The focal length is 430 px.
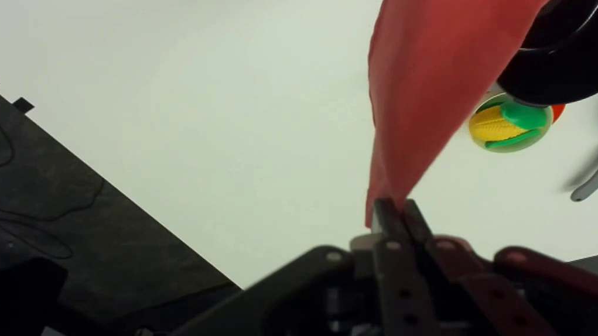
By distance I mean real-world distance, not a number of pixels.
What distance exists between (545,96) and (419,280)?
13.61 inches

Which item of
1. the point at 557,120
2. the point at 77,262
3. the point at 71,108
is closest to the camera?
the point at 557,120

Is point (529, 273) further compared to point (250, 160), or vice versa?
point (250, 160)

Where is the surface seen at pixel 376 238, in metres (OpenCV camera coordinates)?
(0.026, 0.023, 0.141)

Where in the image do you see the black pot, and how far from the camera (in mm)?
(584, 38), 384 mm

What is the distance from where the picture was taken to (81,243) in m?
2.134

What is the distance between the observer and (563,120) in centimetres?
48.5

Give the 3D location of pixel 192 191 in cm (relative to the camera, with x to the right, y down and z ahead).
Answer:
(-15.7, 3.4, 63.7)

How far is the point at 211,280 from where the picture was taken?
7.558 feet

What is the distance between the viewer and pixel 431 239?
130mm

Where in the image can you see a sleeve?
(438,68)

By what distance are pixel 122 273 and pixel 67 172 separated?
2.450 feet

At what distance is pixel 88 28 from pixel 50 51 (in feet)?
0.206

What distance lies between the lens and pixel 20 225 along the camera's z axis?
6.796 feet

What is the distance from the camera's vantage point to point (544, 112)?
0.425 metres

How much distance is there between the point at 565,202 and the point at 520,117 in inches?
9.24

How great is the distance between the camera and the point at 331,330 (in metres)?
0.122

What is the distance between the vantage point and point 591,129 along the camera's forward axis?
490 millimetres

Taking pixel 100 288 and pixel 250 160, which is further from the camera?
pixel 100 288
